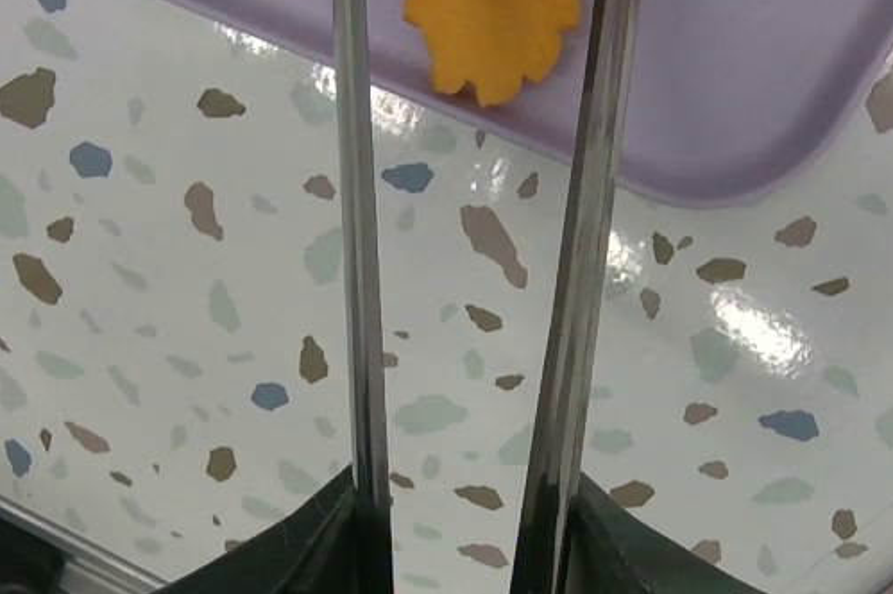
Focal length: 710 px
**Question:** Can you tell me which way the gripper should slide sideways to line up with the lilac tray located at (765,43)? Format: JSON
**Answer:** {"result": "right"}

**Question:** The lilac tray located at (765,43) is the destination. Which way should the small orange cookie be pushed: left or right? Format: JSON
**Answer:** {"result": "right"}

**Question:** Would the gripper fingertips undershoot the small orange cookie given a forward move of 6 cm? Format: JSON
**Answer:** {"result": true}

**Question:** If the gripper moves 17 cm straight forward, do its fingertips undershoot the position level with the lilac tray located at (765,43)? Format: JSON
**Answer:** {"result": false}

